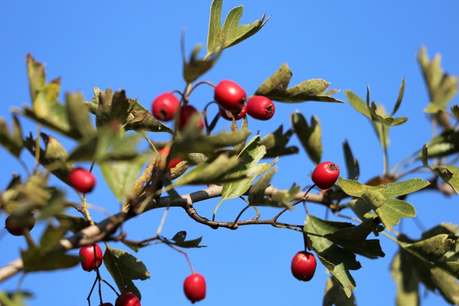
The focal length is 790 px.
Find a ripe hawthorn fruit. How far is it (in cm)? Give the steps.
Position in the image: (229, 96)
Endpoints: (218, 84), (241, 107)
Apparent size = √((241 - 218)² + (107 - 84)²) = 33 px
Actual size ≈ 1.1 cm
Depth = focal length · actual size / apparent size = 790 · 1.1 / 33 = 26.3 cm
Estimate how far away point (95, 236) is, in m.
0.25
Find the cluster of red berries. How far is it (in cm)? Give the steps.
Position in the image: (224, 102)
Endpoints: (151, 109), (272, 103)
Apparent size = √((272 - 151)² + (109 - 103)²) = 121 px
Actual size ≈ 4.0 cm
Depth = focal length · actual size / apparent size = 790 · 4.0 / 121 = 26.1 cm
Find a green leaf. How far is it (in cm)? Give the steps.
Position in the image: (295, 92)
Endpoints: (261, 84), (343, 102)
Apparent size = √((343 - 261)² + (102 - 84)²) = 84 px
Actual size ≈ 3.1 cm
Depth = focal length · actual size / apparent size = 790 · 3.1 / 84 = 29.2 cm
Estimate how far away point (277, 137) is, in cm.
33.6
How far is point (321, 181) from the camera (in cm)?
29.7
